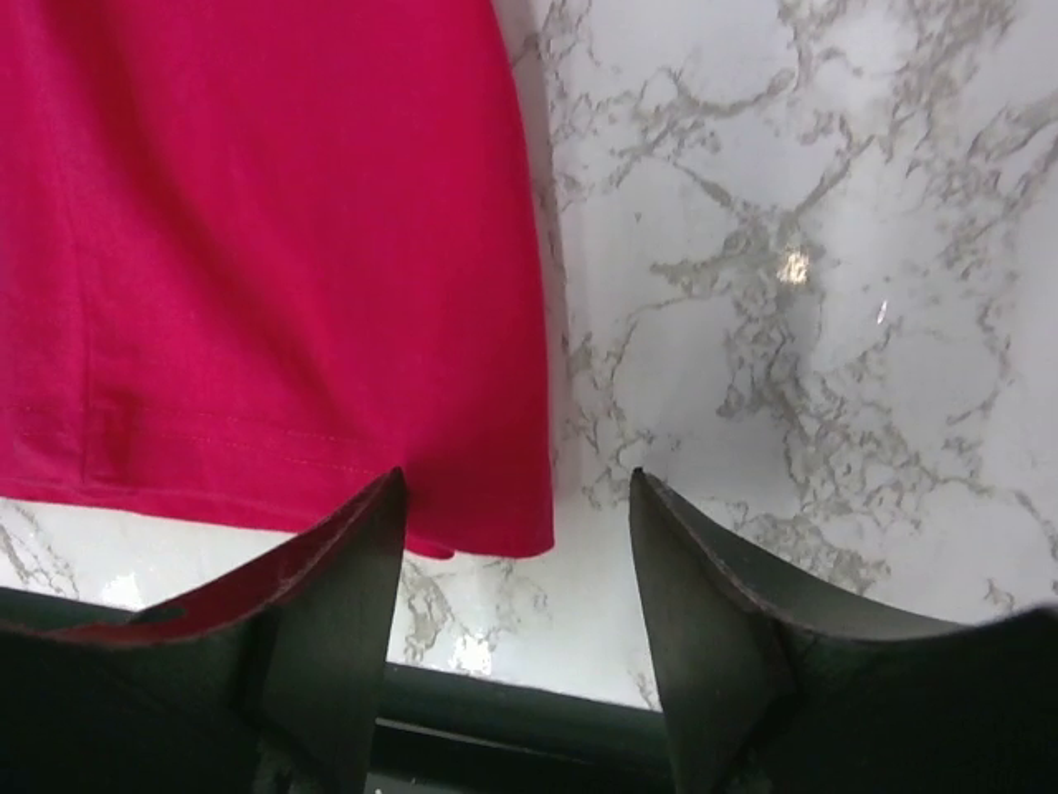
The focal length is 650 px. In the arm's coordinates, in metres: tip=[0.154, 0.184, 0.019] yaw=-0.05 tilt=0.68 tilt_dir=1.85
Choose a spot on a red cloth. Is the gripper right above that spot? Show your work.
Red cloth: at (270, 268)
Where the gripper would land: (519, 486)
Error right in the picture ≈ -0.061 m
Error up in the picture ≈ 0.050 m
Picture right, in the arm's axes = (cos(yaw), sin(yaw)) = (cos(-0.05), sin(-0.05)) = (0.999, -0.050)
Picture up, in the arm's axes = (-sin(yaw), cos(yaw)) = (0.050, 0.999)
Move = error right * picture right + error up * picture up = -0.061 * (0.999, -0.050) + 0.050 * (0.050, 0.999) = (-0.058, 0.053) m
Target = tip + move = (0.154, 0.184) + (-0.058, 0.053) = (0.096, 0.237) m
Distance to move = sqrt((-0.058)^2 + 0.053^2) = 0.079 m
Lined up (within 0.02 m)? 0.079 >= 0.02, so no
